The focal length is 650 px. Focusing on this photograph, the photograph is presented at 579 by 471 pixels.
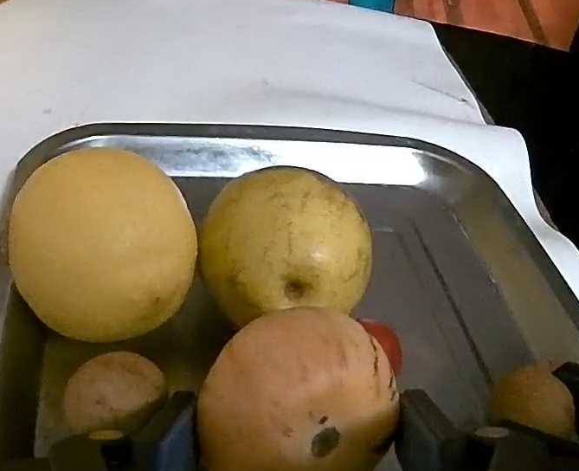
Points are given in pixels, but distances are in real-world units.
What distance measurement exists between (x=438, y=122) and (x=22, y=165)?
0.693 ft

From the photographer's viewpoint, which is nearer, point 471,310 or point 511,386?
point 511,386

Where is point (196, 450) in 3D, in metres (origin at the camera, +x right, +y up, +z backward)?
(-0.022, -0.050, -0.142)

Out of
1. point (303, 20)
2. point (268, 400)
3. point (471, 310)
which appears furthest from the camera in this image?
point (303, 20)

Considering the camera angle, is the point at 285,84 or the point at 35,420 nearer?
the point at 35,420

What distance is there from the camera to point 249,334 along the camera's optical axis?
5.79 inches

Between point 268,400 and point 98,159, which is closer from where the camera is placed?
point 268,400

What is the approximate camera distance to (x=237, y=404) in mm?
136

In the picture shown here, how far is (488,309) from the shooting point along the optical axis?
0.752 feet

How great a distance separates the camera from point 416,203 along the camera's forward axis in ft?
0.909

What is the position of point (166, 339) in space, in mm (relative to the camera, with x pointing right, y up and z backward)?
(-37, -32, -192)

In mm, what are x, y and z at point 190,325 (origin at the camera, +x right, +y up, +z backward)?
(-31, -28, -198)

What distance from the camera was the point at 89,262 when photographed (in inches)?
6.37

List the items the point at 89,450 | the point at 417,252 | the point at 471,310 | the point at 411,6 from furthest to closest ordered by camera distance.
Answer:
the point at 411,6
the point at 417,252
the point at 471,310
the point at 89,450

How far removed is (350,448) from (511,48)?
0.837m

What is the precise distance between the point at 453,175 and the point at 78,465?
9.00 inches

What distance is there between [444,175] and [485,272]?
0.058 metres

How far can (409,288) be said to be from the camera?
23.2 cm

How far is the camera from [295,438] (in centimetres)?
13.3

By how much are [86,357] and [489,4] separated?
78.7 cm

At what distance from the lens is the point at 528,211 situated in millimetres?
300

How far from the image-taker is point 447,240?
10.20 inches

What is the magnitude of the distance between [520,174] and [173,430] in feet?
0.825
